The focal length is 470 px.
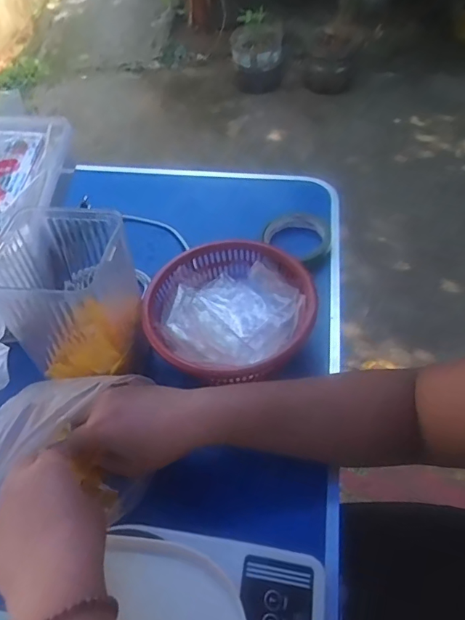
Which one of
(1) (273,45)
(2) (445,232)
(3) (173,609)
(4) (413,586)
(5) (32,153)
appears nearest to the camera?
(3) (173,609)

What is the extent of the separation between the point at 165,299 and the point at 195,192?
0.861 ft

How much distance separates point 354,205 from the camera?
1642 millimetres

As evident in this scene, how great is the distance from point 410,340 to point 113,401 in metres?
1.067

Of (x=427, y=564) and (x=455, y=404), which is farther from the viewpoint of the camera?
(x=427, y=564)

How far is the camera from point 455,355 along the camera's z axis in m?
1.241

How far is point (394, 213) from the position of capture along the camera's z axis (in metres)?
1.605

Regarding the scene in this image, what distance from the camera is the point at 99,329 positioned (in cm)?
46.4

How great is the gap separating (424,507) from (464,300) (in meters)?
0.972

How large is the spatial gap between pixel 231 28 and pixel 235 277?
2041 mm

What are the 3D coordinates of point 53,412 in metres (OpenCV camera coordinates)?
(-0.147, 0.084, 0.382)

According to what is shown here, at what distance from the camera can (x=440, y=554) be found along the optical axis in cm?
45.3

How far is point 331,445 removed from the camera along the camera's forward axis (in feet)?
1.326

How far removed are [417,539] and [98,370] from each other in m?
0.365

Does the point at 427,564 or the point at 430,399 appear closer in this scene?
the point at 430,399

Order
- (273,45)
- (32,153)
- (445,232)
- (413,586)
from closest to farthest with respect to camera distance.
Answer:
(413,586)
(32,153)
(445,232)
(273,45)

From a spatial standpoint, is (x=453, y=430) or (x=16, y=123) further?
(x=16, y=123)

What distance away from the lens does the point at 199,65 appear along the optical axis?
2.270m

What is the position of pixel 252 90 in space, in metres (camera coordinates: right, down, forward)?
(0.092, -1.013, 2.150)

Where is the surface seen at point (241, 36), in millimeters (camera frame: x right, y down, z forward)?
(41, -1227, 2093)

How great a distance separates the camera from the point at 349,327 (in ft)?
4.355

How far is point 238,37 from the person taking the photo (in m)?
2.103

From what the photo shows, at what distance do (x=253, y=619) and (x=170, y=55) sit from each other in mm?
2528
